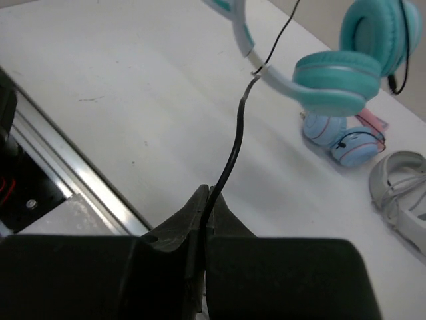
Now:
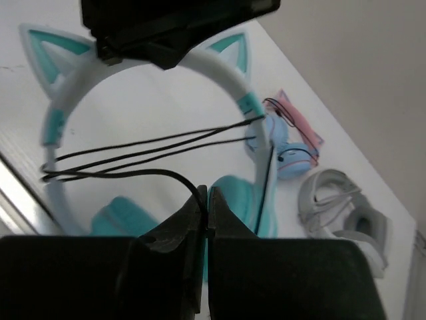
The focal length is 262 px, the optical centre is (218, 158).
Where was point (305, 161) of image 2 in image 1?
[371, 143]
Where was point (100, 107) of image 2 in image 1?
[165, 121]
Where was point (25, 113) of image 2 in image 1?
[108, 134]
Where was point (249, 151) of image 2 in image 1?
[307, 142]
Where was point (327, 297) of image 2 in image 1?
on the gripper
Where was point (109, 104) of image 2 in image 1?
[172, 117]
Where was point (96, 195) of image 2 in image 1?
[172, 197]
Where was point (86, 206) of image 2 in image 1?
[165, 206]
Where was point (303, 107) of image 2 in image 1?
hidden
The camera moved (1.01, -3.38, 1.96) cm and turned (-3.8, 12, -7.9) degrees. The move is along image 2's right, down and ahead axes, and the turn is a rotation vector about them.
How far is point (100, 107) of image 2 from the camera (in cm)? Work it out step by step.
Match in image 1: (165, 121)
Lens distortion: small
Corrected for the turn = (165, 121) rotated by (3.8, -12, 7.9) degrees = (111, 88)
Shift in y = 88 - 107 = -19 px
Pixels from centre = 88 - 158 = -70 px
Depth = (focal length * move down - pixels from centre * move ahead) / shift = (262 * (-3.38) - (-70) * 1.96) / (-19) = (-885.56 - (-137.2)) / (-19) = -748.36 / (-19) = 39.4 cm
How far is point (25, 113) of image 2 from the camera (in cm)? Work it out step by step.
Match in image 1: (108, 134)
Lens distortion: small
Corrected for the turn = (108, 134) rotated by (3.8, -12, 7.9) degrees = (41, 91)
Shift in y = 91 - 113 = -22 px
Pixels from centre = 91 - 158 = -67 px
Depth = (focal length * move down - pixels from centre * move ahead) / shift = (262 * (-3.38) - (-67) * 1.96) / (-22) = (-885.56 - (-131.32)) / (-22) = -754.24 / (-22) = 34.3 cm
